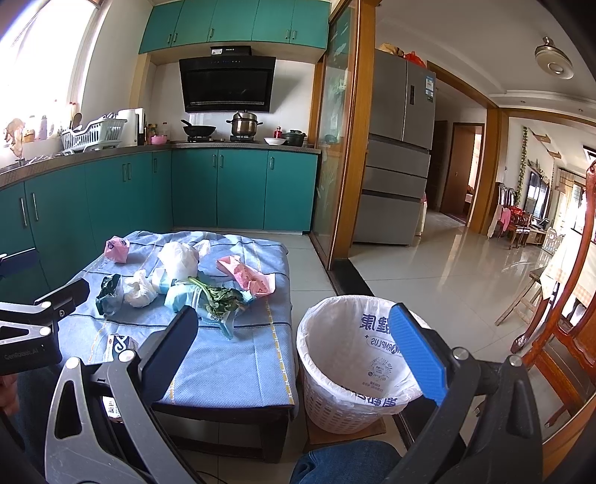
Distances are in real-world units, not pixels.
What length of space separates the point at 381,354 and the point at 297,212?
1.69m

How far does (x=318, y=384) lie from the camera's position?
299mm

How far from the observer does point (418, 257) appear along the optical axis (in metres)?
1.96

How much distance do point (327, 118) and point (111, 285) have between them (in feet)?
6.30

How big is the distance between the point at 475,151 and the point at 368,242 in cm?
417.7

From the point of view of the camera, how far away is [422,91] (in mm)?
1539

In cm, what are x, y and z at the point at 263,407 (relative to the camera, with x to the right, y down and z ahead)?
(-4.1, 21.0, 23.4)

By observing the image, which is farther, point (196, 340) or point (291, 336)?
point (291, 336)

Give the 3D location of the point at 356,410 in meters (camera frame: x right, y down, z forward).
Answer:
(0.097, 0.268, 0.282)

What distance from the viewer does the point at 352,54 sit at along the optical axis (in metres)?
1.06

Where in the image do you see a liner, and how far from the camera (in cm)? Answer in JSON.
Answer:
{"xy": [354, 357], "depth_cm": 50.6}

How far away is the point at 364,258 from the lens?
1.82m

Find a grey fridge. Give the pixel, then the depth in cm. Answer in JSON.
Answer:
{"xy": [399, 149], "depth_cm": 175.8}

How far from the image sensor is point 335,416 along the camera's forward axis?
0.32m

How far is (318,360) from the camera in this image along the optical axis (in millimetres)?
464

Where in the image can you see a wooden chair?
(570,335)

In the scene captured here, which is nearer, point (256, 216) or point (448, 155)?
point (256, 216)

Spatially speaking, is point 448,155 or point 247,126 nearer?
point 247,126

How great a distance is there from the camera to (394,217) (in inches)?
79.43

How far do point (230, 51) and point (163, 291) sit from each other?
88.86 inches
